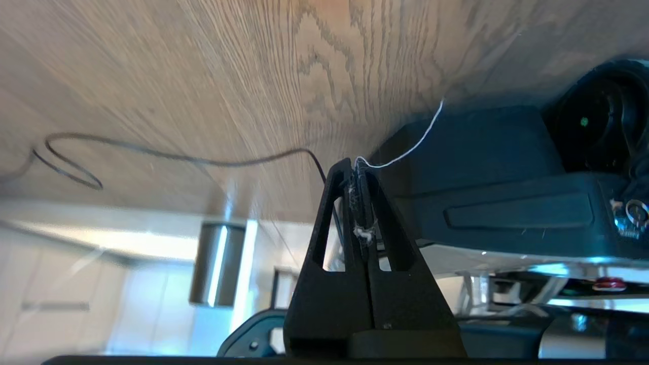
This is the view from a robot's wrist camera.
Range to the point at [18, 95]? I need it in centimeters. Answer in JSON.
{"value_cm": 57.7}

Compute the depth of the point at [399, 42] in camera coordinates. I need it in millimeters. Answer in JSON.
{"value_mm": 389}

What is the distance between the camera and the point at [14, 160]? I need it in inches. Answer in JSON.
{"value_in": 34.8}

